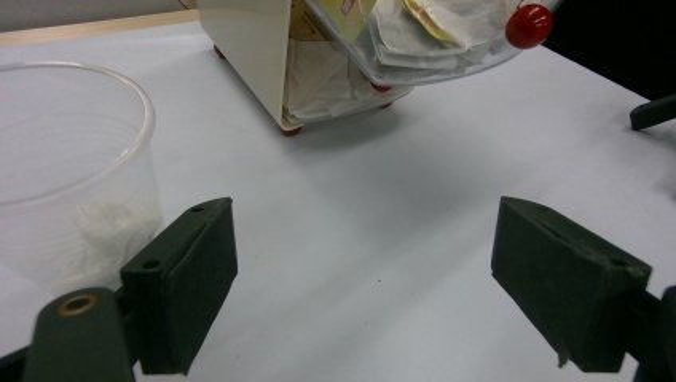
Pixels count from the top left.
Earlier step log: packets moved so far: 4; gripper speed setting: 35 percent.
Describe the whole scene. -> Two dark gripper jaws reach in from the left and right over a white surface. A clear plastic cup with something white inside stands on the left, and at the top is a pale box with clear drawers holding packets and papers. One drawer is pulled open and has a round red knob.
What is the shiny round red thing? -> It is a knob on the front of a clear drawer.
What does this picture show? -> A robot gripper's two dark jaws are open over a white tabletop, with a clear plastic cup and a small drawer unit nearby.
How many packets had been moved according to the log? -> 4 packets
distance from camera to point (x=220, y=188), in millimeters? No need to be exact. Write numbers in words. -> two hundred eighteen millimetres
At what distance from the camera does the point located at (x=431, y=42) appear, in millimeters? No need to be exact. Write numbers in words. -> one hundred forty-six millimetres
